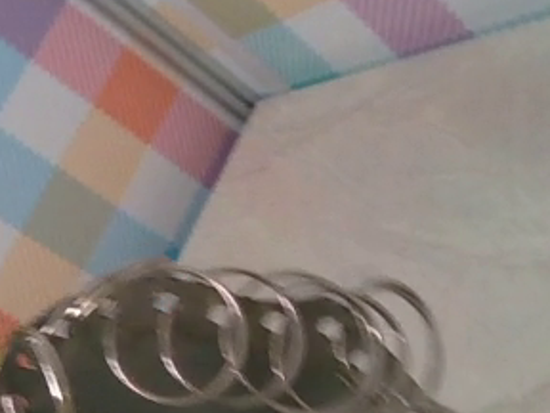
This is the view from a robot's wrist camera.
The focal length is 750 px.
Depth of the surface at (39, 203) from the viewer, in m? It's 0.823 m away.
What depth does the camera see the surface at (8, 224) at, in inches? It's about 31.5 in away.
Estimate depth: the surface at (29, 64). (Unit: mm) I'd estimate 825 mm.
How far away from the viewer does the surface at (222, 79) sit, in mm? It's 948 mm away.
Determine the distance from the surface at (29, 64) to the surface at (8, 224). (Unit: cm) The distance is about 18.4 cm.
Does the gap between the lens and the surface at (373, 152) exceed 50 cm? Yes.
